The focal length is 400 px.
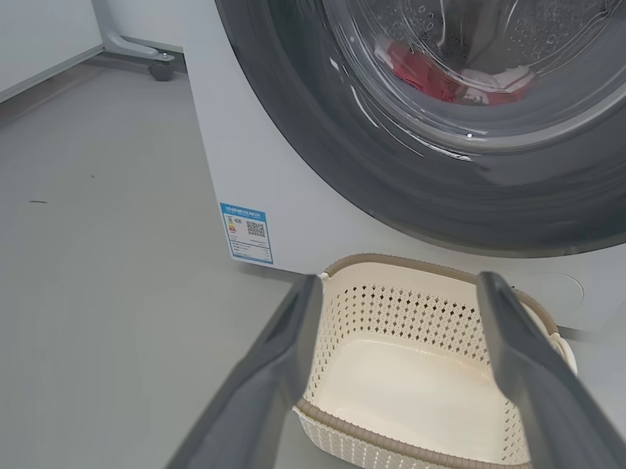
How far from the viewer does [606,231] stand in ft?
0.925

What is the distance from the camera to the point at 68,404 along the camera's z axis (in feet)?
1.664

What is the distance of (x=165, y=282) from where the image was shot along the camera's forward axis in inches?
25.52

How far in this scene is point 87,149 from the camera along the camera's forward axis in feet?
2.992

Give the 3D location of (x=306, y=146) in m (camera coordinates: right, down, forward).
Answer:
(-0.005, -0.089, 0.416)

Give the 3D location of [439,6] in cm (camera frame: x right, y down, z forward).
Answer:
(12.6, -23.0, 38.2)

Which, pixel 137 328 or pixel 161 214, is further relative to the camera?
pixel 161 214

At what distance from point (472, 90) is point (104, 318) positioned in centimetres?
56.0

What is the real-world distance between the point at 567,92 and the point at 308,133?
0.842ft

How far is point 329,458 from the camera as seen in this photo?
44.5cm

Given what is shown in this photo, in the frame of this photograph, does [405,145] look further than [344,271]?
No

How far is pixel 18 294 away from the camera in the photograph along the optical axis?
63.1 cm

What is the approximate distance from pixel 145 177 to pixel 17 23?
443 millimetres

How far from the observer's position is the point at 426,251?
0.500 meters

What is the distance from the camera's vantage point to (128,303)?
2.029ft

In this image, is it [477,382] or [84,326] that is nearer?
[477,382]

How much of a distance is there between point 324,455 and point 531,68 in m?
0.481

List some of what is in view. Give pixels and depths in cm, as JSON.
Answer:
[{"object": "basket", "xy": [409, 312], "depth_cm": 51.7}, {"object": "small blue sticker", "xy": [247, 232], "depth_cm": 58.4}, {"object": "washing machine door", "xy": [603, 167], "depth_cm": 31.9}, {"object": "clothes", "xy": [434, 79], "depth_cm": 40.1}]
